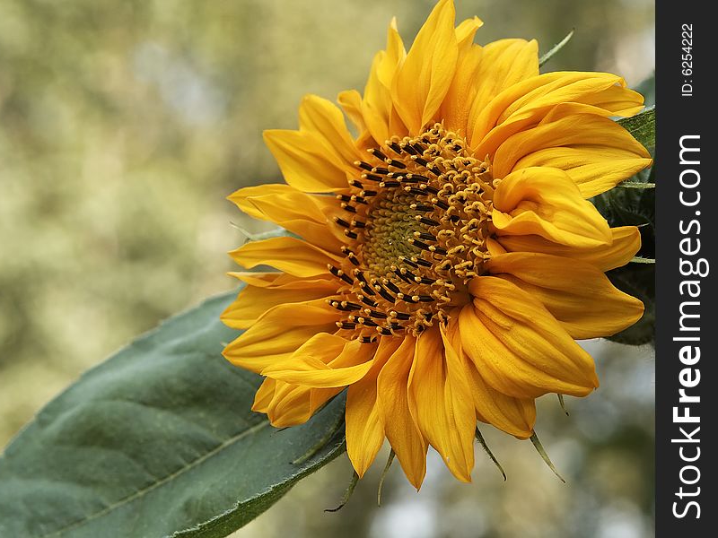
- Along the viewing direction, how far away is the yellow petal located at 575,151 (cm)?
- Somewhere near 35.6 cm.
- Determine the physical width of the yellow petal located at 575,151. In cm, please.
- About 2.2 cm, judging by the image.
